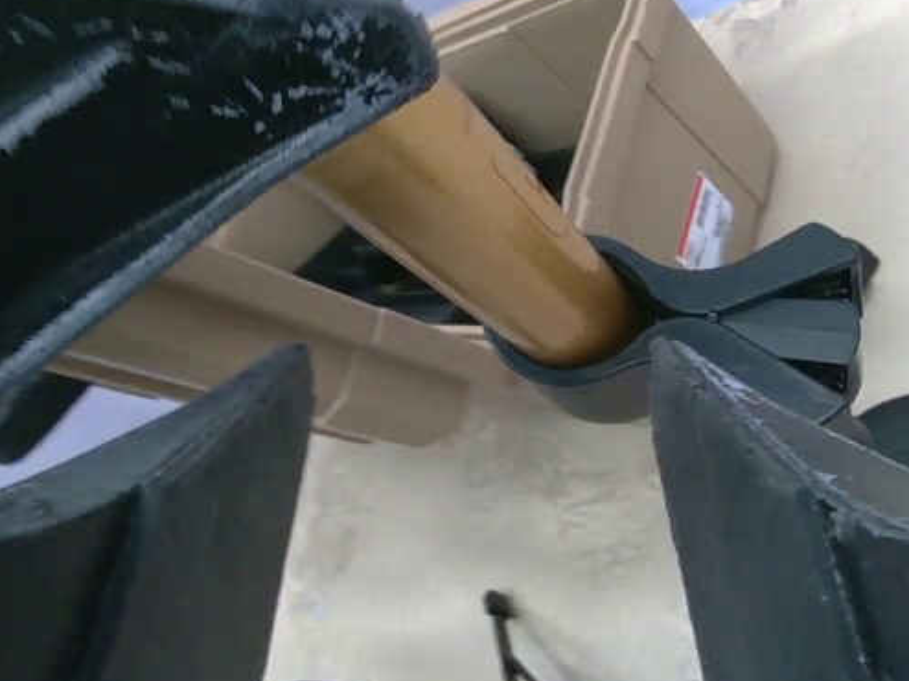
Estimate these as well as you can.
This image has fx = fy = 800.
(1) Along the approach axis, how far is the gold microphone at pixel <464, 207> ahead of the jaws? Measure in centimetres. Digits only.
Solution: 2.8
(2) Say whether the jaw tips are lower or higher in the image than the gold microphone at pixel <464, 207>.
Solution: lower
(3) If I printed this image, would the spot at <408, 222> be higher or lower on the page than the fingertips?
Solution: higher
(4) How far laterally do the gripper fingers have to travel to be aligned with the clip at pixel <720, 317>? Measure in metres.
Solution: right by 0.059
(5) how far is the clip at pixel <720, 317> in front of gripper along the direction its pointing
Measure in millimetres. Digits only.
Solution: 41
